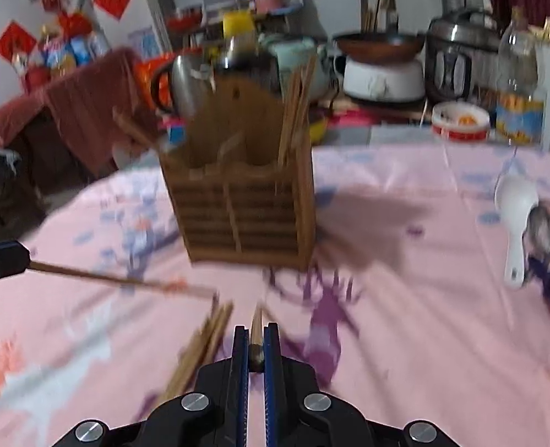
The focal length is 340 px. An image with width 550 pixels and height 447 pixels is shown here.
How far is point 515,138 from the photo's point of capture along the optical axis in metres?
0.53

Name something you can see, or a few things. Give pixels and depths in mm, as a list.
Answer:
- pink tablecloth (421, 338): 250 mm
- wooden utensil holder (243, 211): 338 mm

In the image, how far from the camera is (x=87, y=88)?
1.60 metres

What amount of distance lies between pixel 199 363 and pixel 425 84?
86.4 cm

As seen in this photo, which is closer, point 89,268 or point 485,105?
point 89,268

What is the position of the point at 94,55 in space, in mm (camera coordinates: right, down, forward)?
(-1087, -1064, 1698)

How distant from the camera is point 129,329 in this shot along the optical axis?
310 mm

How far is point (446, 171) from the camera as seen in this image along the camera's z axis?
0.48 metres

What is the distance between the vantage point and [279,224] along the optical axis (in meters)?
0.34

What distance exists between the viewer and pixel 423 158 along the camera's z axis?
520 mm

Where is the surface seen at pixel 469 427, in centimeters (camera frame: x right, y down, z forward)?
(13.8, 13.7, 17.5)

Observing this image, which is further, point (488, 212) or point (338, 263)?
point (488, 212)

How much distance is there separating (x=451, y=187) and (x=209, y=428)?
1.569 feet

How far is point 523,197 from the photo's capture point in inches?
14.19

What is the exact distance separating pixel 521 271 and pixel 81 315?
485mm

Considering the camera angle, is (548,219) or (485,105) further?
(485,105)

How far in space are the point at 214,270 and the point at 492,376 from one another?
11.88 inches

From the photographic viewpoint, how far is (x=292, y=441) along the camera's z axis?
0.06m
